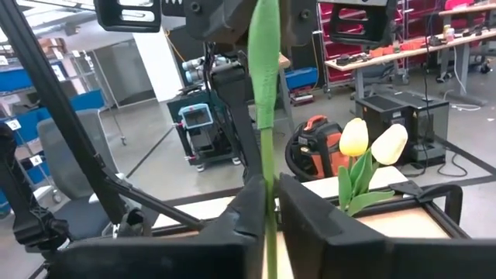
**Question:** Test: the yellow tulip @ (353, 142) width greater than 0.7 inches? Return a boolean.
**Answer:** true

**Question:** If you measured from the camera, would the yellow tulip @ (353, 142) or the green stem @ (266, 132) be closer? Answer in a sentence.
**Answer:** Comparing how far the yellow tulip @ (353, 142) and the green stem @ (266, 132) are from the camera, the nearer is the green stem.

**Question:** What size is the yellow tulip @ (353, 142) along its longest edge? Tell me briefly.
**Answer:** Tip to tip, the yellow tulip @ (353, 142) measures about 1.8 inches.

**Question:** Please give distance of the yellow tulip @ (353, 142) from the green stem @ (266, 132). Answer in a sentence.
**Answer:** The Euclidean distance from the yellow tulip @ (353, 142) to the green stem @ (266, 132) measures 9.5 inches.

